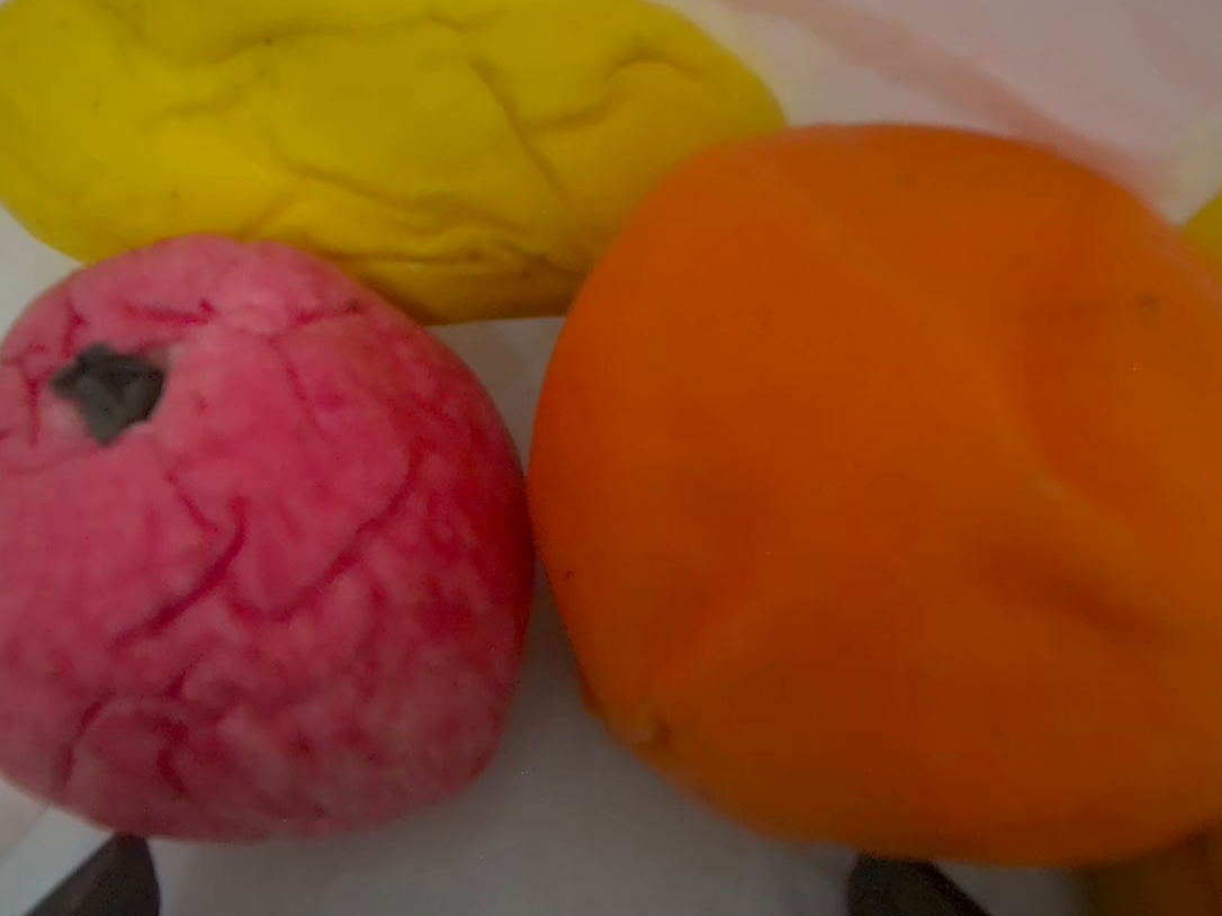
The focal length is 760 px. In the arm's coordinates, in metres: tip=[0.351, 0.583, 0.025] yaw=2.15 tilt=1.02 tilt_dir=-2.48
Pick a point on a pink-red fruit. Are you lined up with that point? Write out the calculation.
Pink-red fruit: pixel (225, 554)
Spot straight below the gripper: (503, 877)
Offset right in the image ≈ -0.019 m
Offset up in the image ≈ 0.022 m
Image right, in the arm's axes = (cos(yaw), sin(yaw)) = (cos(2.15), sin(2.15)) = (-0.547, 0.837)
Image up, in the arm's axes = (-sin(yaw), cos(yaw)) = (-0.837, -0.547)
Move = offset right × image right + offset up × image up = -0.019 × (-0.547, 0.837) + 0.022 × (-0.837, -0.547) = (-0.008, -0.028) m
Goal = tip + move = (0.351, 0.583) + (-0.008, -0.028) = (0.343, 0.555) m
Length of the move = √((-0.008)² + (-0.028)²) = 0.029 m
Lined up (within 0.02 m)? 0.029 ≥ 0.02, so no
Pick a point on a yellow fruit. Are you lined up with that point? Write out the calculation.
Yellow fruit: pixel (366, 120)
Spot straight below the gripper: (503, 877)
Offset right in the image ≈ -0.012 m
Offset up in the image ≈ 0.083 m
Image right, in the arm's axes = (cos(yaw), sin(yaw)) = (cos(2.15), sin(2.15)) = (-0.547, 0.837)
Image up, in the arm's axes = (-sin(yaw), cos(yaw)) = (-0.837, -0.547)
Move = offset right × image right + offset up × image up = -0.012 × (-0.547, 0.837) + 0.083 × (-0.837, -0.547) = (-0.063, -0.055) m
Goal = tip + move = (0.351, 0.583) + (-0.063, -0.055) = (0.288, 0.528) m
Length of the move = √((-0.063)² + (-0.055)²) = 0.084 m
Lined up (within 0.02 m)? 0.084 ≥ 0.02, so no
